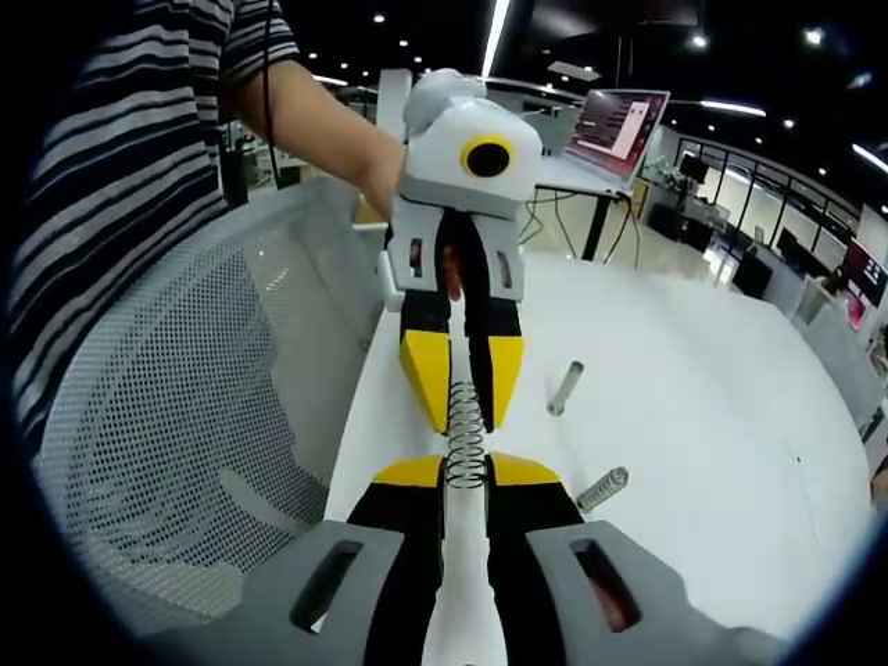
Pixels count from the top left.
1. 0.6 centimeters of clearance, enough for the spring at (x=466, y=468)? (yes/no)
no
